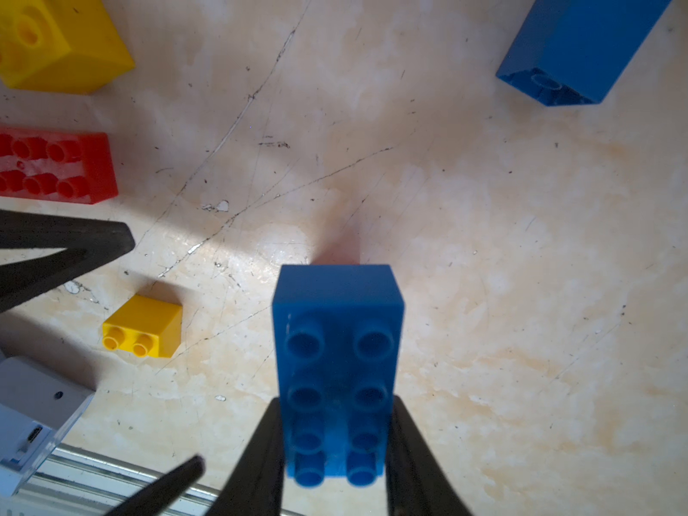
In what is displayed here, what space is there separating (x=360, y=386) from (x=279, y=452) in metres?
0.03

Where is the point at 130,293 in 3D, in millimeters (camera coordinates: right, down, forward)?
(-140, 21, 180)

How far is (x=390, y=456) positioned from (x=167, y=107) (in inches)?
6.78

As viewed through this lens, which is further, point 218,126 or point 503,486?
point 503,486

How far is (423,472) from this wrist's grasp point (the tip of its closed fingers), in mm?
37

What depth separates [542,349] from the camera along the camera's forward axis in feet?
0.69

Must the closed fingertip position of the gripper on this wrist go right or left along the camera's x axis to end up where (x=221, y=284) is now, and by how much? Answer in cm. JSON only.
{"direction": "left", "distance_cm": 7.3}

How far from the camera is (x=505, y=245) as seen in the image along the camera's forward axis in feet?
0.58

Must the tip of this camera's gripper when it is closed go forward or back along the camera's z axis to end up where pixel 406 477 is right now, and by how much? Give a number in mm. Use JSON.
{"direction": "back", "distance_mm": 25}

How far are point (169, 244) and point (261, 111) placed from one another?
9.2cm

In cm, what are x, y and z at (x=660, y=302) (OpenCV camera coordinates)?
(20.2, 2.7, 19.8)

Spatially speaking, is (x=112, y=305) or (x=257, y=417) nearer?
(x=112, y=305)

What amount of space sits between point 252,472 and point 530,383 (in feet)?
0.73

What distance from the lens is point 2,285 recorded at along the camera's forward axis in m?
0.11

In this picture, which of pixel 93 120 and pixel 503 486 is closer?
pixel 93 120

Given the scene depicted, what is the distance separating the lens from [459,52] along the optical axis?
13.9 cm

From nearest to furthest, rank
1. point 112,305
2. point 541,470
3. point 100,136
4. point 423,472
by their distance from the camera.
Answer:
point 423,472 < point 100,136 < point 112,305 < point 541,470

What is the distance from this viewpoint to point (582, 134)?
0.513 ft

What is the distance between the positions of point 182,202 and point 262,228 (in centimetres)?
4.7

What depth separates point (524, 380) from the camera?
0.721ft

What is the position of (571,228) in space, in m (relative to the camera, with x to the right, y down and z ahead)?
(0.131, -0.016, 0.176)

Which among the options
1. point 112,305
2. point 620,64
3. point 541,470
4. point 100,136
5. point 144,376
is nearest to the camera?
point 620,64

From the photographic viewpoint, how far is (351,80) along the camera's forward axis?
0.14 m

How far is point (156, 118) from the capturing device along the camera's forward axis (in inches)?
5.61

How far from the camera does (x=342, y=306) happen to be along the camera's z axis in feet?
0.23

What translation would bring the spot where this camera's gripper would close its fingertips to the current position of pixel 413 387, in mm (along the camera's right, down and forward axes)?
(56, 39, 123)

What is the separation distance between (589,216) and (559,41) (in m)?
0.10
